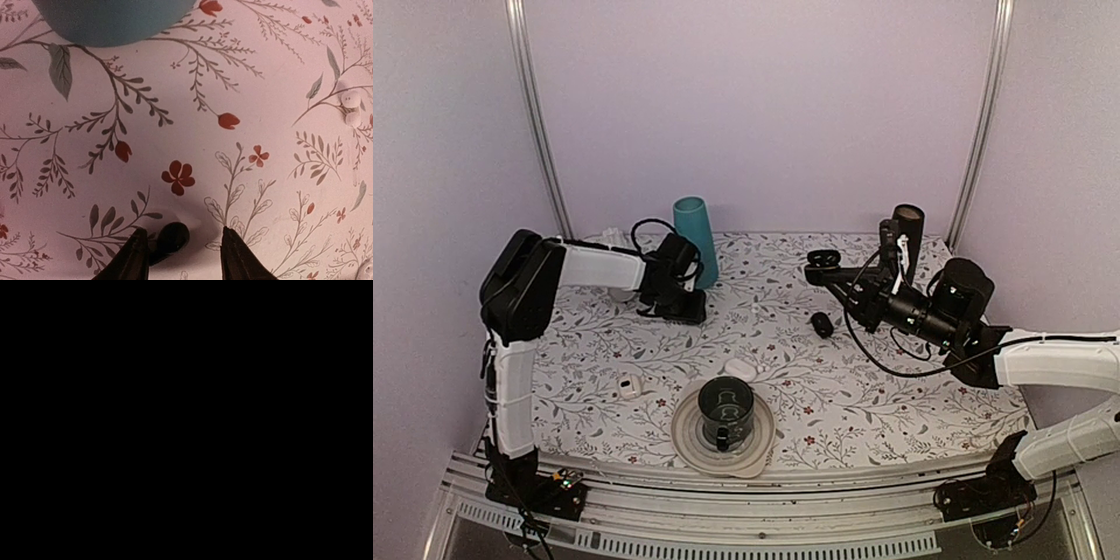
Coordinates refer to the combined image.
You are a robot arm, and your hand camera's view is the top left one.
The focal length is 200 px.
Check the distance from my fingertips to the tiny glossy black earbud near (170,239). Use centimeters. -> 0.9 centimeters in a straight line.
